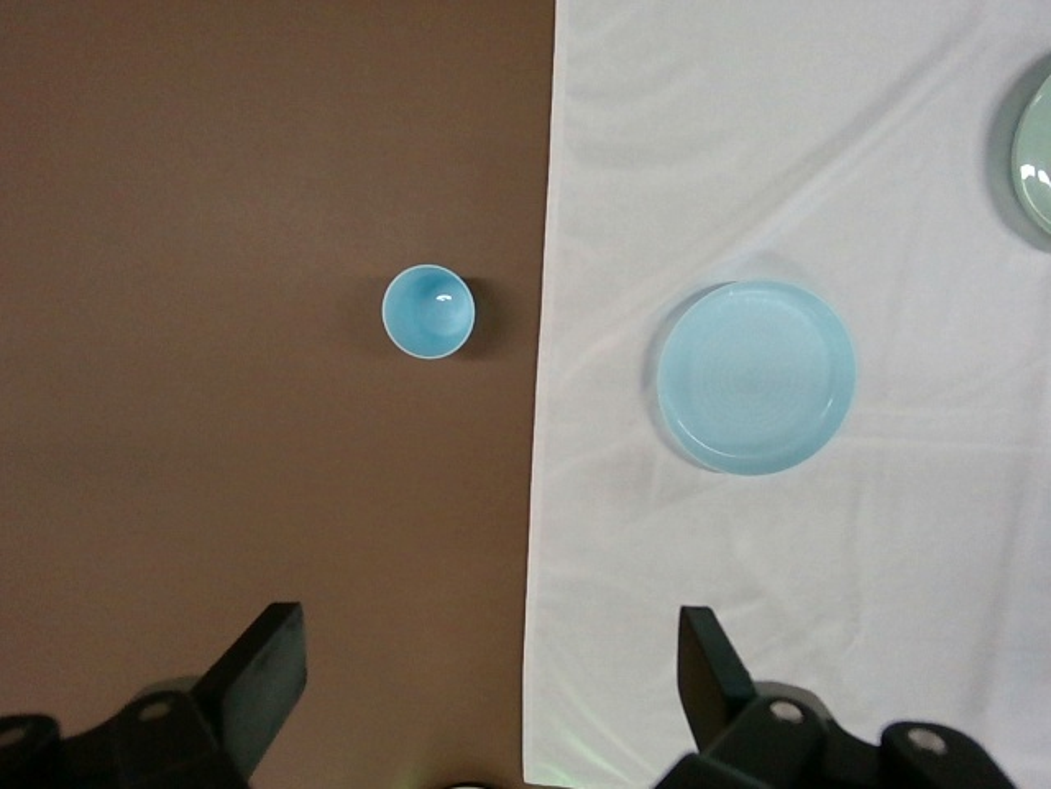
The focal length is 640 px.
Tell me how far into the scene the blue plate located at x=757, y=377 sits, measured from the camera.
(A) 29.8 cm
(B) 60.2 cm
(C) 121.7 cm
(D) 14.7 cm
B
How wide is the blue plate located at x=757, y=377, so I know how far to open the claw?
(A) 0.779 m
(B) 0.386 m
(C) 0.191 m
C
